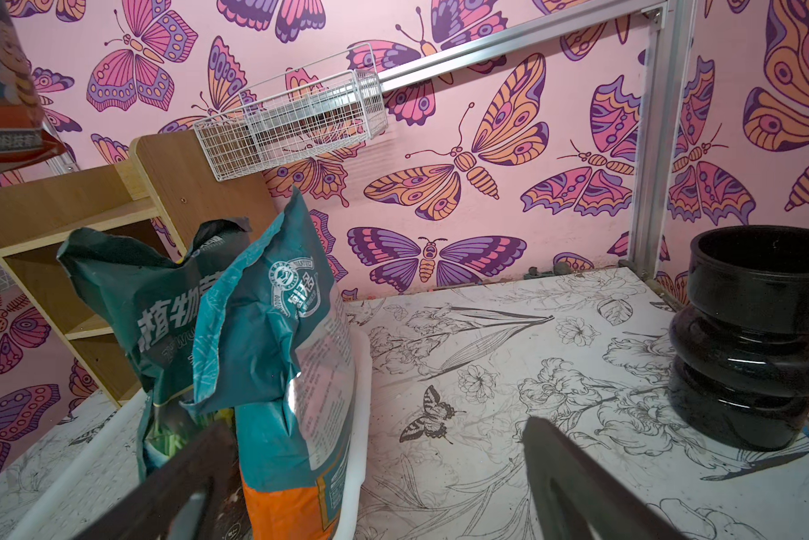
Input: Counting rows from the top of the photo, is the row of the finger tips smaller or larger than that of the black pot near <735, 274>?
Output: larger
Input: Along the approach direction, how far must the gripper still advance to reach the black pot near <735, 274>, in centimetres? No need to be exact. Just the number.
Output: 15
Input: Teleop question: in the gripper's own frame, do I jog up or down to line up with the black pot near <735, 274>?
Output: down
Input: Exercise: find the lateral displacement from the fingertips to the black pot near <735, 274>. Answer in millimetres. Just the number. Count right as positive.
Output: 286
